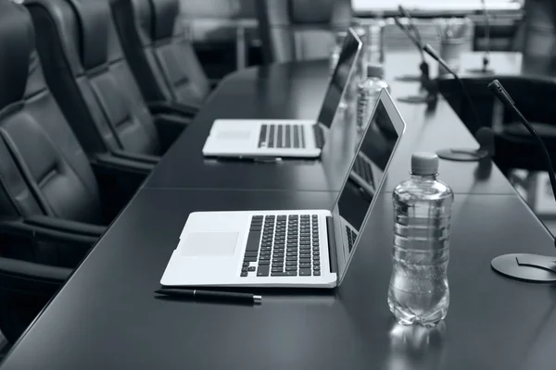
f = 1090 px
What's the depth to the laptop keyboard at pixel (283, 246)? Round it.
roughly 1.5 m

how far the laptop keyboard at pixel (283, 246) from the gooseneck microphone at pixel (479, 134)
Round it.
roughly 0.7 m

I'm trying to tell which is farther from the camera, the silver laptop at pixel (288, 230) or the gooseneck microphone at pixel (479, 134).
the gooseneck microphone

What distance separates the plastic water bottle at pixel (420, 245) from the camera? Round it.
roughly 1.3 m

